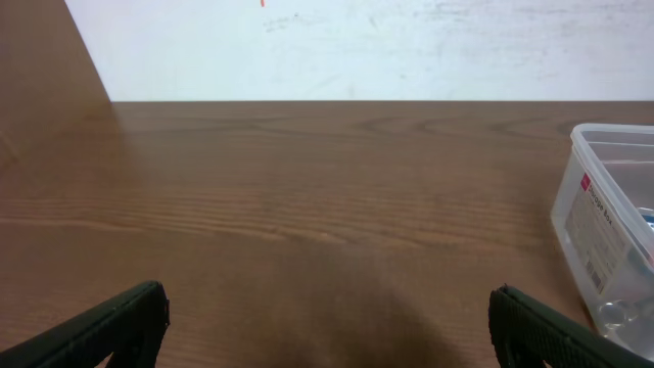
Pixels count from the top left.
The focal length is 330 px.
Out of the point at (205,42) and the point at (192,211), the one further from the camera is the point at (205,42).
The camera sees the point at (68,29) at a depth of 22.5 inches.
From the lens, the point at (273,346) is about 9.7 inches away.
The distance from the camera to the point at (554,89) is 21.2 inches.
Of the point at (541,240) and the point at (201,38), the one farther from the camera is the point at (201,38).
